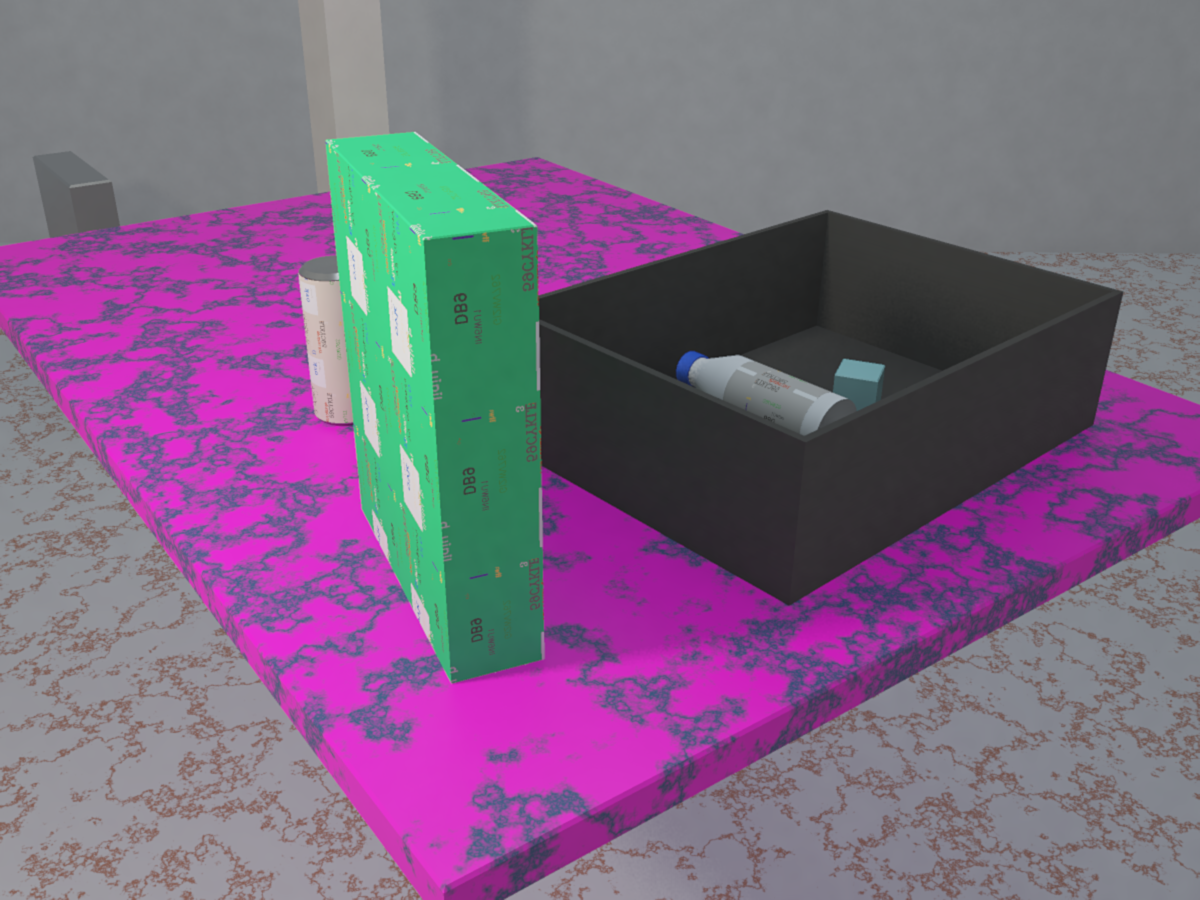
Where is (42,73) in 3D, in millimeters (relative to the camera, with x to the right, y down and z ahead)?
(-1638, -1106, 3486)

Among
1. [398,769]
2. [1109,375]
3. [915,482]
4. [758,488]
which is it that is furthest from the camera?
[1109,375]

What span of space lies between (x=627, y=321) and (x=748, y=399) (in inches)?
5.03

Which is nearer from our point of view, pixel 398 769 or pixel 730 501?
pixel 398 769

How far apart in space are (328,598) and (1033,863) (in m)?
1.14

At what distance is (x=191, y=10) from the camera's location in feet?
11.16

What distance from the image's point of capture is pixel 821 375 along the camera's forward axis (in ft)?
3.57

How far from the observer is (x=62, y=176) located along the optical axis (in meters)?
2.39

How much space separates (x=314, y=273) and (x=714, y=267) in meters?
0.35

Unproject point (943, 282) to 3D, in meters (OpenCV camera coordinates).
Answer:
(0.310, -0.151, 1.070)

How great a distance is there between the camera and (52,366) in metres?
1.10

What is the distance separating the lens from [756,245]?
108.6 centimetres

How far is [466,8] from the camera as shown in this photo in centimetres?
339.8

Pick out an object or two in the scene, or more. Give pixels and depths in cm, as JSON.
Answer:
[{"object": "box", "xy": [445, 392], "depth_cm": 61.2}, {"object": "bottle", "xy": [764, 391], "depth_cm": 94.9}]

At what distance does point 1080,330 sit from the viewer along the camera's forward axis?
92.4 centimetres

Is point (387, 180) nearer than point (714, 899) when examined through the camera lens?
Yes

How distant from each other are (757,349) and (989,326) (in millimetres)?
214

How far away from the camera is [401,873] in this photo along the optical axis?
150.4 cm
